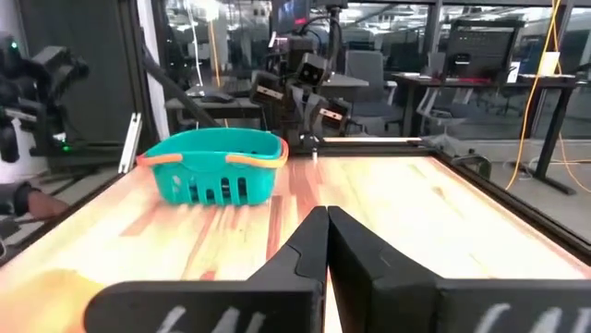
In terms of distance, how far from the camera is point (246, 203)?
51.7 cm

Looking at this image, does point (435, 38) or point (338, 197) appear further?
point (435, 38)

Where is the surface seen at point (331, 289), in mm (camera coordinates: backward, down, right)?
(-343, 140, 37)

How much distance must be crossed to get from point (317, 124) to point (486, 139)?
4.03m

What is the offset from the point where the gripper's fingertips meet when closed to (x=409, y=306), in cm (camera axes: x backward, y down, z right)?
(6.5, 0.2, 0.6)

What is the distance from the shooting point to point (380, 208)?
1.702ft

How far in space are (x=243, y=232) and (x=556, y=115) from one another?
12.907 feet

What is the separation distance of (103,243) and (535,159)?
4404 mm

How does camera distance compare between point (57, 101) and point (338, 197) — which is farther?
point (57, 101)

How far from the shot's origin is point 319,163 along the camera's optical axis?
0.74m

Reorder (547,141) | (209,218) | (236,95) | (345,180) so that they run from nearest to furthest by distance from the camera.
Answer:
(209,218) < (345,180) < (236,95) < (547,141)

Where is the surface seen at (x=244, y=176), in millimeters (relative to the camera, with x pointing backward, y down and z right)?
(-477, 13, -88)

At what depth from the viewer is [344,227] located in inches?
3.39

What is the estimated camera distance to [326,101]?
1.916ft

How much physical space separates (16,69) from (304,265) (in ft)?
2.78

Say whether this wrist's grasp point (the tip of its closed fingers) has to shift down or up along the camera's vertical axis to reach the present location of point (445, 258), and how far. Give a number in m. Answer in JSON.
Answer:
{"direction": "down", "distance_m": 0.101}

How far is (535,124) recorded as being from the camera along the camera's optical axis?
3621mm

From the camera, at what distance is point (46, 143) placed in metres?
0.73

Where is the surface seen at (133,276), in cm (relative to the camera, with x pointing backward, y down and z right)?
(-35.0, 12.8, -19.6)

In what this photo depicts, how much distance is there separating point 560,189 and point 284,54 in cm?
366.4

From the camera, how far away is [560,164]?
11.850 feet

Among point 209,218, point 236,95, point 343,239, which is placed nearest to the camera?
point 343,239

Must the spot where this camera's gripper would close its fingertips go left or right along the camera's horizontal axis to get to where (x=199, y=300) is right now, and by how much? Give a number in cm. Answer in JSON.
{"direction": "left", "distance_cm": 2.2}

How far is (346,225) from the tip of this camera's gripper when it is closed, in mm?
22

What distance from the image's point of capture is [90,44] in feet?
2.55

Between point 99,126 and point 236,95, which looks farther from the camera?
point 236,95

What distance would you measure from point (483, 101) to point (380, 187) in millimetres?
3884
